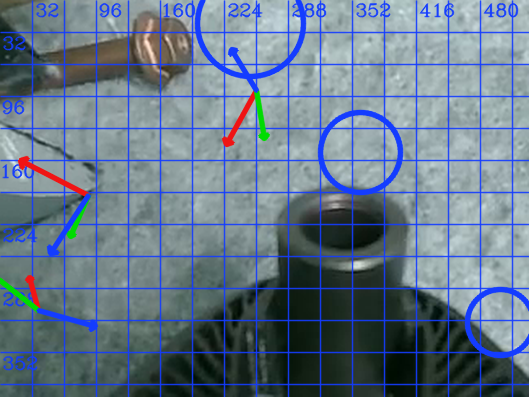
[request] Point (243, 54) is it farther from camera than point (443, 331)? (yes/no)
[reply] yes
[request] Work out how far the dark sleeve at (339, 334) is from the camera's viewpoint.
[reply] 4.3 inches, roughly.
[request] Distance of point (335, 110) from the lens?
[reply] 7.6 inches from the camera.
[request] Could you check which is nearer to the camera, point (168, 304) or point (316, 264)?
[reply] The nearer one is point (316, 264).
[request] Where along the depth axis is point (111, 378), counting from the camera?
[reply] About 7.1 inches.
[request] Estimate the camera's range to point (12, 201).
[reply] 6.4 inches.
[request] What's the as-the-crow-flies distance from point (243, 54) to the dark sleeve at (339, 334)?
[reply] It's about 4.7 inches.
